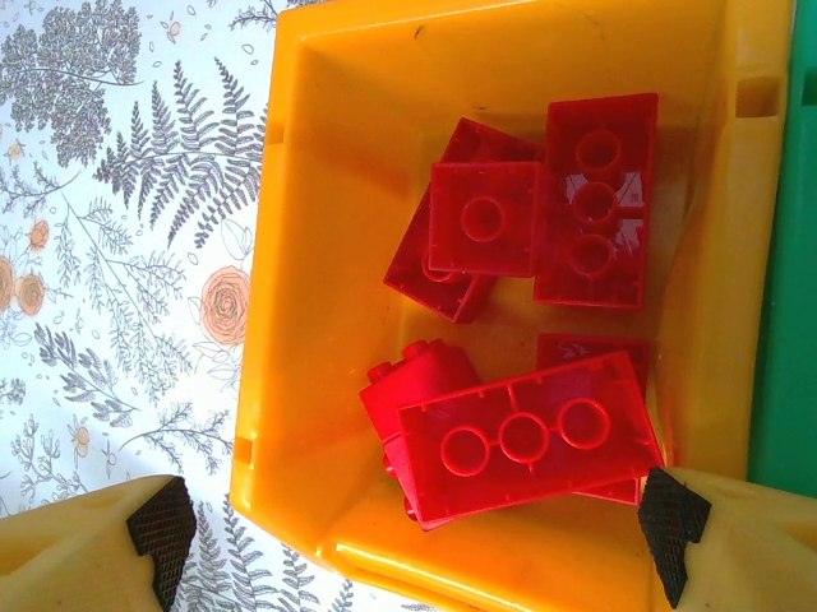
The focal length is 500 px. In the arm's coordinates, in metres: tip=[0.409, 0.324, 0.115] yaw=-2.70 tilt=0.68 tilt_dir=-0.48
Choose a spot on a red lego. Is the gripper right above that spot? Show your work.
Red lego: pixel (487, 203)
Going straight down, the gripper lands at: (489, 451)
Gap right in the image ≈ -0.001 m
Gap up in the image ≈ 0.069 m
Image right, in the arm's axes = (cos(yaw), sin(yaw)) = (cos(-2.70), sin(-2.70)) = (-0.904, -0.427)
Image up, in the arm's axes = (-sin(yaw), cos(yaw)) = (0.427, -0.904)
Move = gap right × image right + gap up × image up = -0.001 × (-0.904, -0.427) + 0.069 × (0.427, -0.904) = (0.030, -0.062) m
Goal = tip + move = (0.409, 0.324) + (0.030, -0.062) = (0.439, 0.262) m
Distance to move = √(0.030² + (-0.062)²) = 0.069 m
Lined up (within 0.02 m)? 0.069 ≥ 0.02, so no
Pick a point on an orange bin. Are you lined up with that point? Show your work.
Orange bin: pixel (375, 79)
Going straight down, the gripper lands at: (489, 451)
Gap right in the image ≈ -0.029 m
Gap up in the image ≈ 0.107 m
Image right, in the arm's axes = (cos(yaw), sin(yaw)) = (cos(-2.70), sin(-2.70)) = (-0.904, -0.427)
Image up, in the arm's axes = (-sin(yaw), cos(yaw)) = (0.427, -0.904)
Move = gap right × image right + gap up × image up = -0.029 × (-0.904, -0.427) + 0.107 × (0.427, -0.904) = (0.072, -0.084) m
Goal = tip + move = (0.409, 0.324) + (0.072, -0.084) = (0.481, 0.240) m
Distance to move = √(0.072² + (-0.084)²) = 0.111 m
Lined up (within 0.02 m)? 0.111 ≥ 0.02, so no
